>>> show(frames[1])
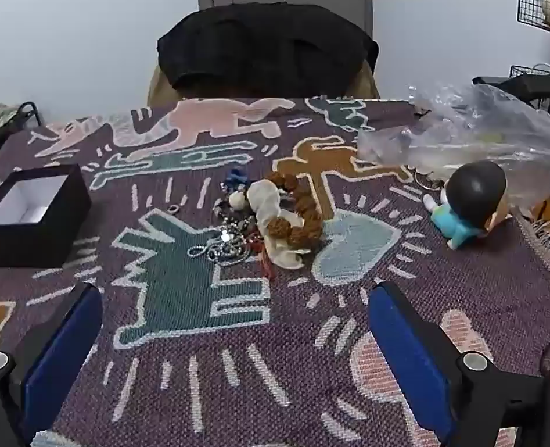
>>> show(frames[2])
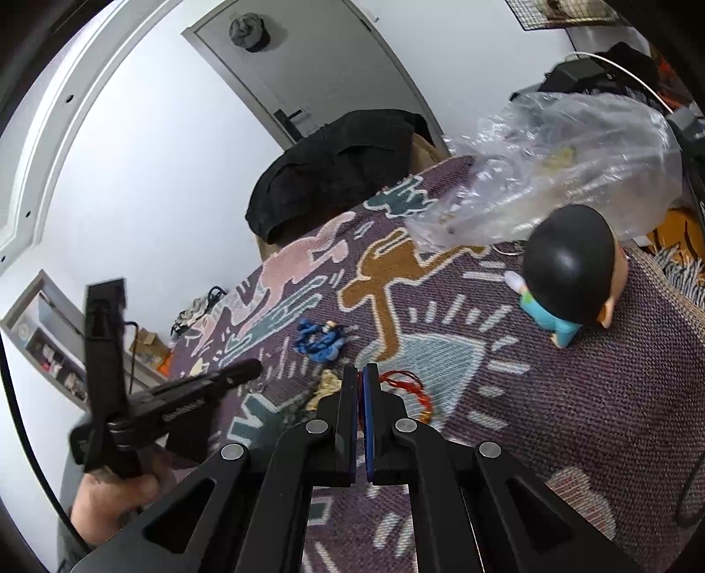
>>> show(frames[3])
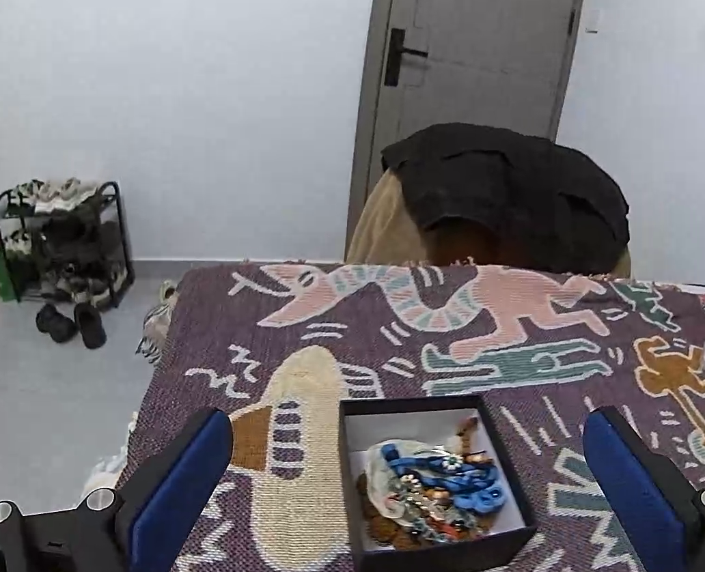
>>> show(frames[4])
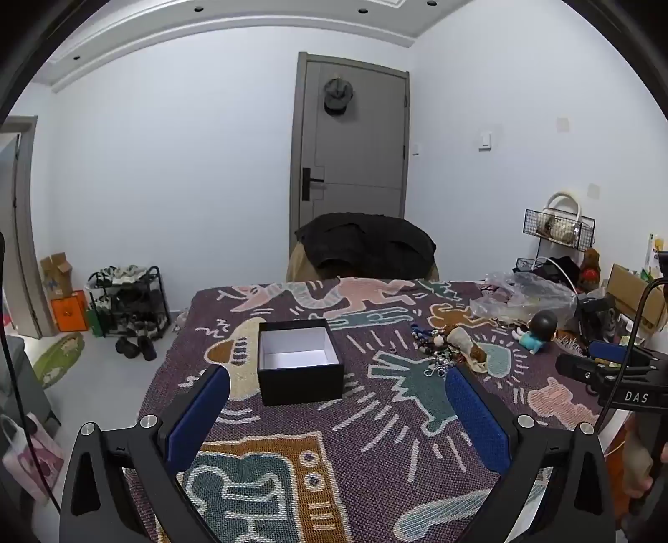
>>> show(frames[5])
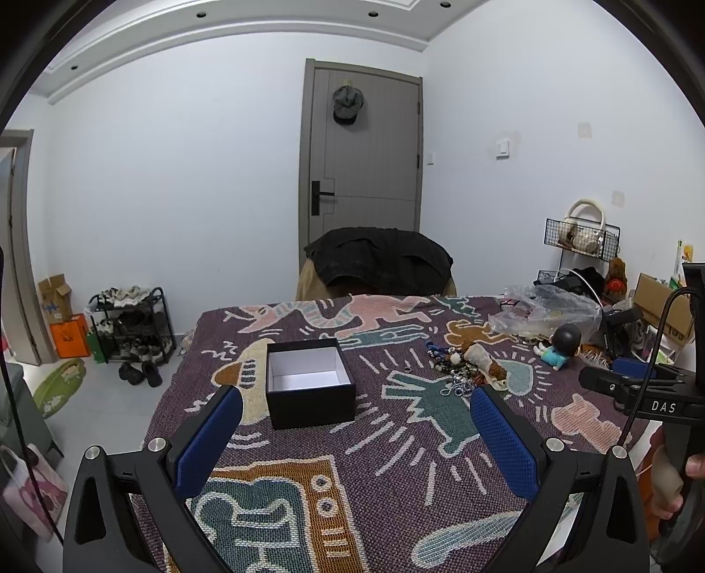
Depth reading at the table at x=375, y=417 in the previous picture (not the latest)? 286 millimeters.
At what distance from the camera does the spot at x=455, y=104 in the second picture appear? 998 millimeters.
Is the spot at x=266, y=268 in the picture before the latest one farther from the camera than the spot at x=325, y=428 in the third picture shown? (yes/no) Yes.
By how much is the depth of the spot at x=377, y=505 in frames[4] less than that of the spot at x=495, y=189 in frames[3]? 498 millimeters.
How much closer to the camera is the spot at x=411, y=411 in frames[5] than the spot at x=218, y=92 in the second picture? 742 millimeters.
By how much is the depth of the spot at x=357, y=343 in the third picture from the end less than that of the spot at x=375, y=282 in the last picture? 435 millimeters.
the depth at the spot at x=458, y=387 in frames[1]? 68 millimeters.
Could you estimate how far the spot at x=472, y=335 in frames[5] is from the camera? 543 millimeters.
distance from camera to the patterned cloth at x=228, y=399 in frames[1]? 226 millimeters.
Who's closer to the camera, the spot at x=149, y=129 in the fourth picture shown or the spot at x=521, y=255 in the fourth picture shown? The spot at x=521, y=255 in the fourth picture shown.
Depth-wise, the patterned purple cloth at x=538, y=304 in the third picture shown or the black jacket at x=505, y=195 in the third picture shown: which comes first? The patterned purple cloth.
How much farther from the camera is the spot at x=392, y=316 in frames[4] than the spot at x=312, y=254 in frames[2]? 78 millimeters.
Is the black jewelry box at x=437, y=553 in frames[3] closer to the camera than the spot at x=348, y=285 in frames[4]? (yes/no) Yes.
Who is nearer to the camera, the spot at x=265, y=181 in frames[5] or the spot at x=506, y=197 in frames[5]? The spot at x=506, y=197 in frames[5].
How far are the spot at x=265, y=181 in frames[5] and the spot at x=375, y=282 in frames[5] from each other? 1197 millimeters.
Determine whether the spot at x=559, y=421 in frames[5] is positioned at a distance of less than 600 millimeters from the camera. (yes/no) Yes.
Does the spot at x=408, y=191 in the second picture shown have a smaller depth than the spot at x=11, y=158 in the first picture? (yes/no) Yes.
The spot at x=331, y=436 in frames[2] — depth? 77 millimeters.
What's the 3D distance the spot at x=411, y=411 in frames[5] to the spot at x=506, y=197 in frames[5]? 1197 millimeters.
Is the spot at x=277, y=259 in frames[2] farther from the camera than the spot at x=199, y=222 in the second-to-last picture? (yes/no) No.
